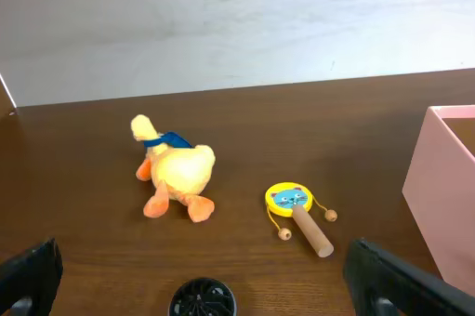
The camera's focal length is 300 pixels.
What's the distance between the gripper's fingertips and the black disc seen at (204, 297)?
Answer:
16.1 cm
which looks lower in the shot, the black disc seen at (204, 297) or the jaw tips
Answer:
The black disc seen at (204, 297)
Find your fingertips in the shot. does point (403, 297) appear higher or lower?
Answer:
Lower
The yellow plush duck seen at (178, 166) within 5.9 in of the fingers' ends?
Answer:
Nope
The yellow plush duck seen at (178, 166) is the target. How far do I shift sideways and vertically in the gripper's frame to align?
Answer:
3.0 cm to the left, then 9.2 cm down
